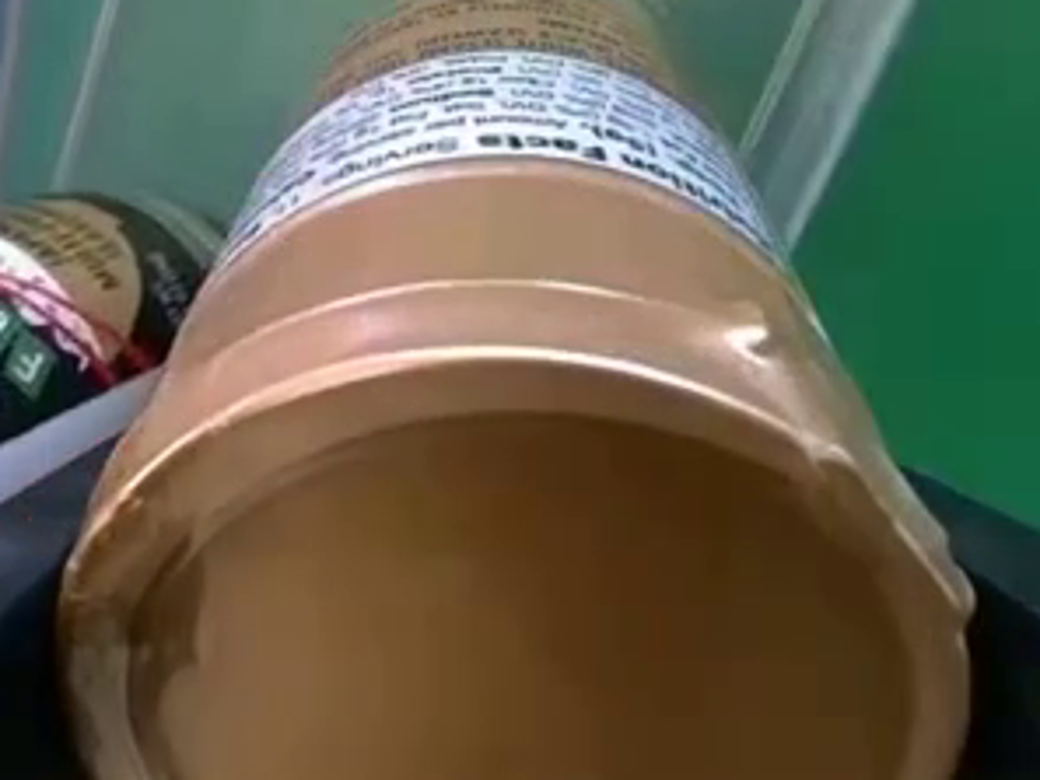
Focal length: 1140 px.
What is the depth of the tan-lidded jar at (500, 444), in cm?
7.1
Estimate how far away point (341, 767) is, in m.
0.07
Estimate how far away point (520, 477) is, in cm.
6.7
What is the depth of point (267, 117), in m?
0.21
